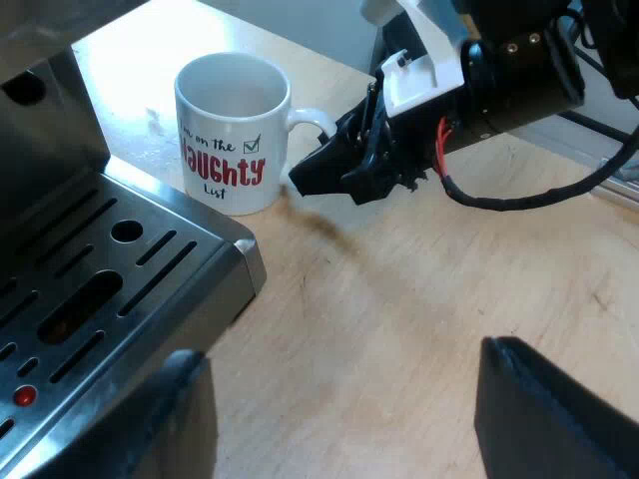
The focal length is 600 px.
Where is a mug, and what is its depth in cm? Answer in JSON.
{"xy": [232, 130], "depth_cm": 40.3}
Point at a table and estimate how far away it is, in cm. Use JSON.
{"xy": [428, 299], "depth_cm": 44.2}
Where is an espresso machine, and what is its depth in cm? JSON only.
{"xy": [40, 120], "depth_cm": 35.0}
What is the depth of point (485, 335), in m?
0.43
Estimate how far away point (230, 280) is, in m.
0.37
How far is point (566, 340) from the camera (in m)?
0.43
